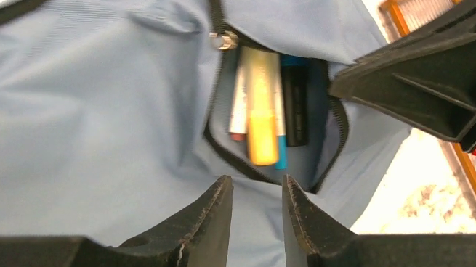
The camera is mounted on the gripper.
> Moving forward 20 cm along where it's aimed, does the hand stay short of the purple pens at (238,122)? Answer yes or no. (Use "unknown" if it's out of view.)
unknown
